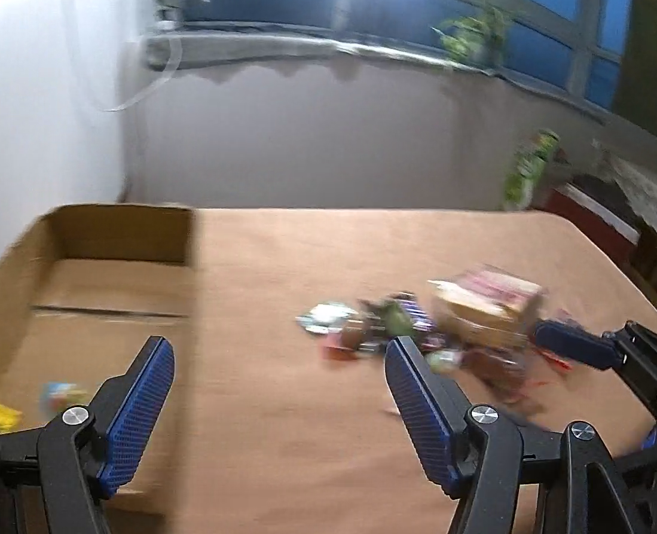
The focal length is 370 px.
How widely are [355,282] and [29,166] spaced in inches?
14.60

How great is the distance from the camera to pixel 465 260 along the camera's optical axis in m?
0.431

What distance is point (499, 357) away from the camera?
0.917 feet

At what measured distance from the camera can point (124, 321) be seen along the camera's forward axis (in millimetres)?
269

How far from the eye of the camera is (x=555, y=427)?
250mm

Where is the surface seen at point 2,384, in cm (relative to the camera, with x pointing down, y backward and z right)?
(9.6, -18.6, -24.1)

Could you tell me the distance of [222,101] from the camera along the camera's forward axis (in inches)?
27.60

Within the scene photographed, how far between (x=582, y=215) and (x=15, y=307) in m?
1.150

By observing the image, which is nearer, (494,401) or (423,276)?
(494,401)

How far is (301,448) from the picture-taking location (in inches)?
8.65

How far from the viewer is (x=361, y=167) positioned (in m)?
0.882

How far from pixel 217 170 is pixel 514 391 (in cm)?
74.0

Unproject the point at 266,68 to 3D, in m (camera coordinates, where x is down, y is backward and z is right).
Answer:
(-0.416, -0.684, -0.121)

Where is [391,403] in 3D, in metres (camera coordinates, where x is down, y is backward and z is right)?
(0.101, -0.259, 0.049)

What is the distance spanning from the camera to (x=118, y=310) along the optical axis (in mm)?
275

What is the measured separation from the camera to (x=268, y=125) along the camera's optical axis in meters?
0.763

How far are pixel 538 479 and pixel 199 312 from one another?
28.2 centimetres

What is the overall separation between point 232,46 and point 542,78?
1843 millimetres

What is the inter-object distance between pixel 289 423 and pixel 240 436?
3.4 cm

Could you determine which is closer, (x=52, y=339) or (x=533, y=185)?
(x=52, y=339)

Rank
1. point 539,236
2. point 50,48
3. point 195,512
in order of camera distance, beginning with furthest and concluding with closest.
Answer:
point 539,236 > point 50,48 > point 195,512

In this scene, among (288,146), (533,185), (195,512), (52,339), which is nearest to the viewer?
(195,512)

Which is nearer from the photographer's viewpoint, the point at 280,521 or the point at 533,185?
the point at 280,521
